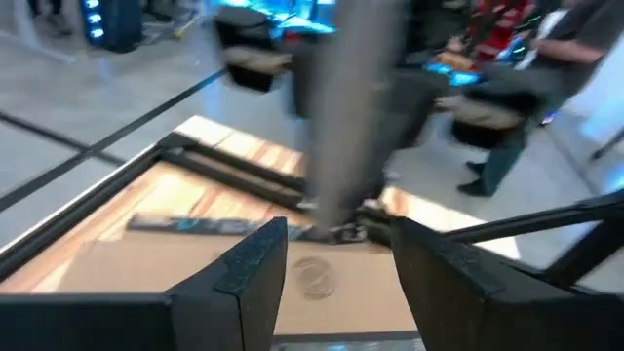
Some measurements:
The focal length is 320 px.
[INFO] the spot at column 449, row 172 depth from viewpoint: 8.2 ft.
[INFO] farther-by the spot at column 76, row 94 vs the spot at column 519, row 117: 6.6 ft.
[INFO] camera-to-spot at column 178, row 94 distance: 8.2 ft.
[INFO] straight-line distance the spot at column 210, row 111 to the spot at column 178, row 94: 1.1 ft.
[INFO] deeper of the spot at column 194, row 62 and the spot at column 247, row 211: The spot at column 194, row 62.
[INFO] the spot at column 210, row 111 depth from viewpoint: 7.9 ft.
